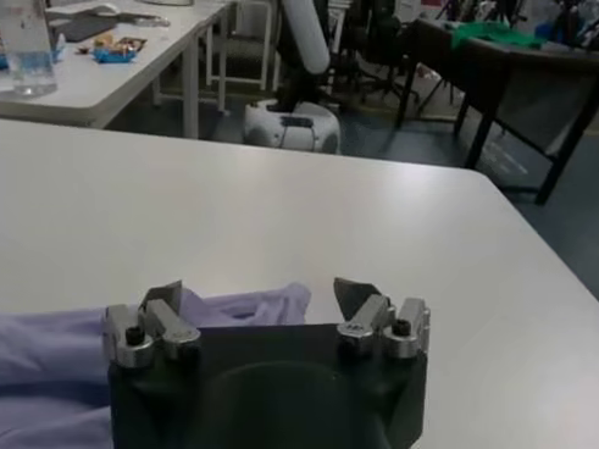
### Check whether the distance from the camera to the point at (525, 158) exceeds 100 cm.
[A] No [B] Yes
[B] Yes

### What depth does the camera see the point at (437, 283) at?
[A] 17.8 cm [B] 37.4 cm
[B] 37.4 cm

### Where along the depth axis is the point at (327, 103), counting from the camera?
[A] 864.7 cm [B] 1365.1 cm [C] 347.0 cm [D] 547.7 cm
[C] 347.0 cm

### Which is nearest the camera out of the point at (115, 205) and the point at (583, 264)?
[A] the point at (583, 264) [B] the point at (115, 205)
[B] the point at (115, 205)

### From the camera, how far is the point at (432, 231)?
[A] 82.9 cm [B] 24.1 cm [C] 44.7 cm
[C] 44.7 cm

### Give me the range from the camera to the point at (310, 212).
[A] 44.7 cm [B] 30.8 cm [C] 93.6 cm [D] 64.7 cm
[A] 44.7 cm

